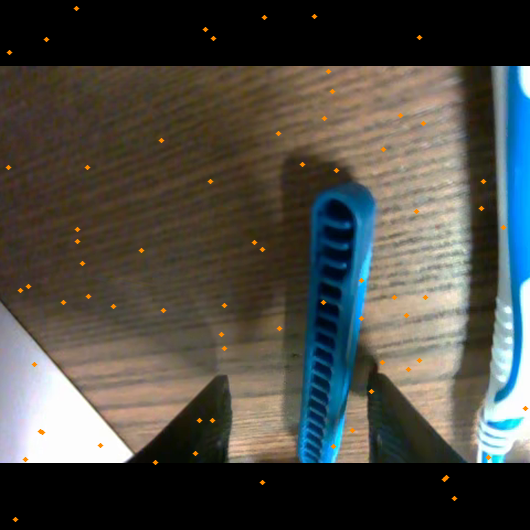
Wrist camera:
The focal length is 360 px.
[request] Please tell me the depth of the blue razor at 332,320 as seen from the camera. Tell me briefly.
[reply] Looks like 78 mm.
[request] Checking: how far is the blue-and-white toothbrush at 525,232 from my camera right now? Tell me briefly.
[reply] The blue-and-white toothbrush at 525,232 sits about 61 mm away.
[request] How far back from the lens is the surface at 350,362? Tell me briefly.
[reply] Depth: 87 mm.
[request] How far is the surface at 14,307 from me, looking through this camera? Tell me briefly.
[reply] 111 mm.
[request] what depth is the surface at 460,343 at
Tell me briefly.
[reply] Looks like 86 mm.
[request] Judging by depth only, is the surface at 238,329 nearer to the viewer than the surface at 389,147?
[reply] No
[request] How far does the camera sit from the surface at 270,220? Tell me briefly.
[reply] About 81 mm from the camera.
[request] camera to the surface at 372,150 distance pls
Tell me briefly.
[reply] Maybe 69 mm.
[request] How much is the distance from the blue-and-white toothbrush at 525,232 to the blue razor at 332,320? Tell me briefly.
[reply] Straight line: 41 mm.
